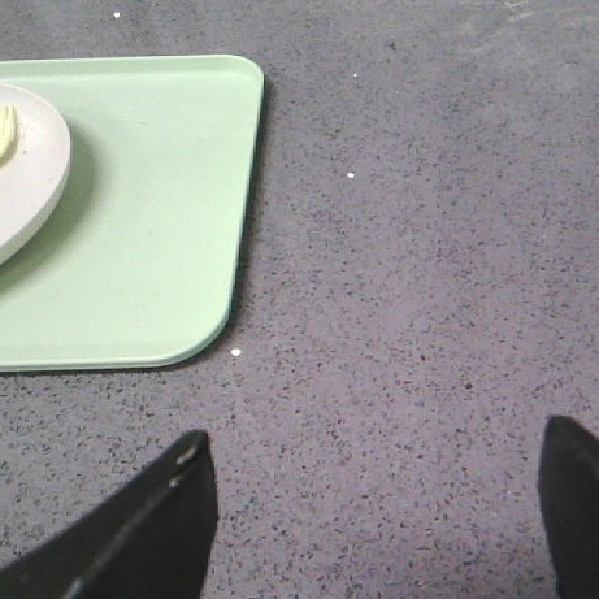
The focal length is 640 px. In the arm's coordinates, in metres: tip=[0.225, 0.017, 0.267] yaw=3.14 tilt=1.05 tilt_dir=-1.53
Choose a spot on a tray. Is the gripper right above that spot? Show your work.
Tray: at (124, 280)
Spot straight below the gripper: below the picture
Error right in the picture ≈ -0.153 m
Error up in the picture ≈ 0.184 m
Picture right, in the arm's axes = (cos(yaw), sin(yaw)) = (cos(3.14), sin(3.14)) = (-1.000, 0.002)
Picture up, in the arm's axes = (-sin(yaw), cos(yaw)) = (-0.002, -1.000)
Move = error right × picture right + error up × picture up = -0.153 × (-1.000, 0.002) + 0.184 × (-0.002, -1.000) = (0.153, -0.184) m
New position = tip + move = (0.225, 0.017) + (0.153, -0.184) = (0.378, -0.167) m
Length of the move = √(0.153² + (-0.184)²) = 0.239 m
Lined up (within 0.02 m)? 0.239 ≥ 0.02, so no
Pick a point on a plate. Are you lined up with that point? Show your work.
Plate: at (11, 198)
Spot straight below the gripper: below the picture
Error right in the picture ≈ -0.237 m
Error up in the picture ≈ 0.252 m
Picture right, in the arm's axes = (cos(yaw), sin(yaw)) = (cos(3.14), sin(3.14)) = (-1.000, 0.002)
Picture up, in the arm's axes = (-sin(yaw), cos(yaw)) = (-0.002, -1.000)
Move = error right × picture right + error up × picture up = -0.237 × (-1.000, 0.002) + 0.252 × (-0.002, -1.000) = (0.236, -0.252) m
New position = tip + move = (0.225, 0.017) + (0.236, -0.252) = (0.461, -0.235) m
Length of the move = √(0.236² + (-0.252)²) = 0.345 m
Lined up (within 0.02 m)? 0.345 ≥ 0.02, so no
